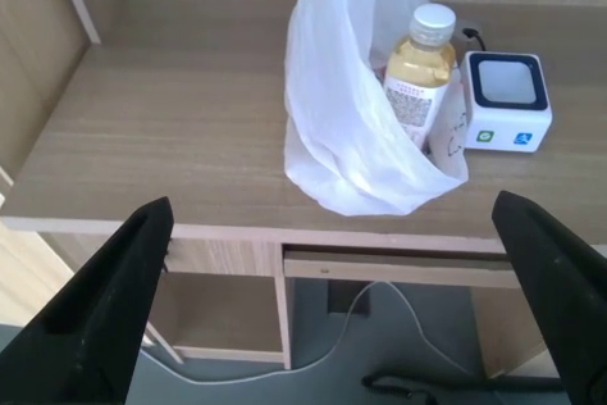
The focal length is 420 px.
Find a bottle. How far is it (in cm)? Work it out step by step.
Location: (424, 57)
Edges: (388, 61), (447, 83)
Span in the image = √((447 − 388)² + (83 − 61)²) = 63 px
Actual span ≈ 5.8 cm
Distance from the camera = focal length × actual span ÷ span in the image = 420 × 5.8 ÷ 63 = 38.7 cm
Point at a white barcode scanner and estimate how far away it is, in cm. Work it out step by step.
Location: (503, 80)
Edges: (507, 54), (507, 150)
Span in the image = 150 − 54 = 96 px
Actual span ≈ 11.7 cm
Distance from the camera = focal length × actual span ÷ span in the image = 420 × 11.7 ÷ 96 = 51.2 cm
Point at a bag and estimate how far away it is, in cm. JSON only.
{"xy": [356, 163], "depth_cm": 39.5}
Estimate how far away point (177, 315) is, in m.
0.976
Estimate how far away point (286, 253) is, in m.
0.539
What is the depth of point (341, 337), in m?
1.078
